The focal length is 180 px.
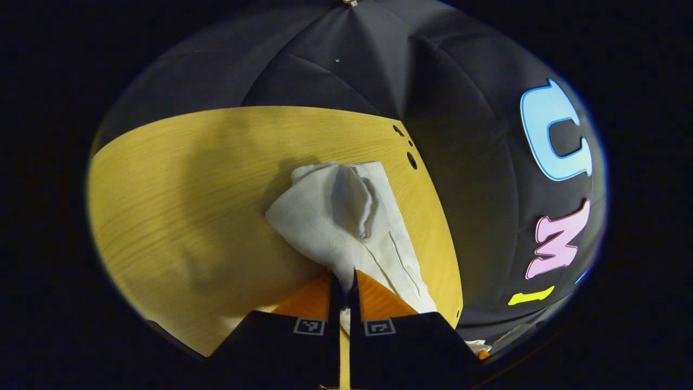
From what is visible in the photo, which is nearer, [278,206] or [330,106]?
[278,206]

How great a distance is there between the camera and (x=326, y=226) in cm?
13.4

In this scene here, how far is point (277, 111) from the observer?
149 mm

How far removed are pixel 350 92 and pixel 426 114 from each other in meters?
0.260

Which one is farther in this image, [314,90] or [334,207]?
[314,90]

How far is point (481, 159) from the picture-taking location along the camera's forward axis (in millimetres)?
378

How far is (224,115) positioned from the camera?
0.103 meters

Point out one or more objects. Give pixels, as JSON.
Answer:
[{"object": "pale wood-grain worktop", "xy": [189, 179]}]

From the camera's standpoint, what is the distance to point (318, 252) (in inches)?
4.80

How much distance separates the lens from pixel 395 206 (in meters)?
0.253

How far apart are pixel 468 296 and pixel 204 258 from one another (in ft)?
3.638

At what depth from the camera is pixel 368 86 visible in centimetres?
45.0

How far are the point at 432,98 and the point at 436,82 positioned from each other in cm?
6.8

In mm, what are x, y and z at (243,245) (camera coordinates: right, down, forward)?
(-67, 35, 95)

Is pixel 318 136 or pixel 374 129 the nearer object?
pixel 318 136

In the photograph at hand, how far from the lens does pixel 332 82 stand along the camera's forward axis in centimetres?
43.3

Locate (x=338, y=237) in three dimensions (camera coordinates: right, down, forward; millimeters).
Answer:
(-7, 36, 138)

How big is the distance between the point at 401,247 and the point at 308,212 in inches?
6.41
